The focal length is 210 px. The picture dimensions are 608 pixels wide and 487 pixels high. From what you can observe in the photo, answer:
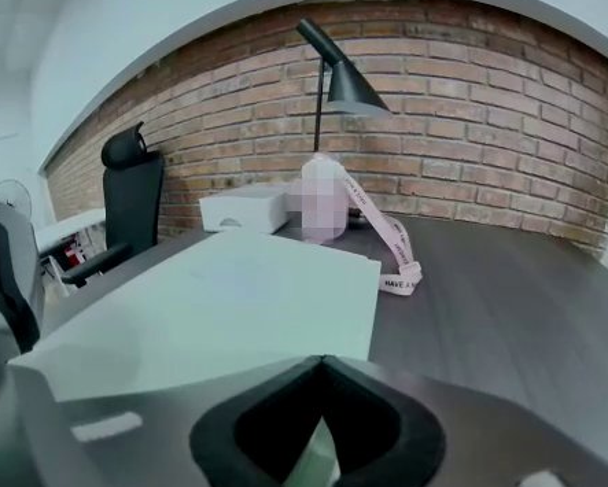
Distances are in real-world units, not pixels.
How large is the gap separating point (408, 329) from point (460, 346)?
0.059m

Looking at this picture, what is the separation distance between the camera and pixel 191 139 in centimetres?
79.2

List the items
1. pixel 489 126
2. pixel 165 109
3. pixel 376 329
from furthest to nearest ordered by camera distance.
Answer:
pixel 165 109
pixel 489 126
pixel 376 329

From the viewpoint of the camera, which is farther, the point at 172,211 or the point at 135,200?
the point at 172,211

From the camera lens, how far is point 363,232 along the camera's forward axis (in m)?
0.481

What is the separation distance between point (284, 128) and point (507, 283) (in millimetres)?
722

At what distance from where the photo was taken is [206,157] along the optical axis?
79.9cm

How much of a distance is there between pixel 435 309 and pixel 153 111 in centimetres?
130.9

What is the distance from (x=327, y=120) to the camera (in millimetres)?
593

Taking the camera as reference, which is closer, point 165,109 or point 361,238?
point 361,238

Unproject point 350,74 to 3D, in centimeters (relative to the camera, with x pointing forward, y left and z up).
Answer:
(38.2, -9.6, 37.6)

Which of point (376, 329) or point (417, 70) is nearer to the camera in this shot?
point (376, 329)

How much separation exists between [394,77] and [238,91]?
0.528 m

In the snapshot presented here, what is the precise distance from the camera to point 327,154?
39.7 centimetres

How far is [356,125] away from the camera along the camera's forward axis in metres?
0.570

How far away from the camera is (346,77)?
0.385 m

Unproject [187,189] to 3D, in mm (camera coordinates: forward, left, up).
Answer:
(902, 548, 253)

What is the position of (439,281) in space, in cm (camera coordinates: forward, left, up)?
(27.2, -20.5, -5.7)

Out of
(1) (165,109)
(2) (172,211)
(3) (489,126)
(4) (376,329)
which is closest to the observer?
(4) (376,329)

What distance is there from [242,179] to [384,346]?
30.05 inches

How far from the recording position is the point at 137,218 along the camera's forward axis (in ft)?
2.580

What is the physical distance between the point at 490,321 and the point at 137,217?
114.8cm

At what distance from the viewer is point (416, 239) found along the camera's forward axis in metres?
0.431
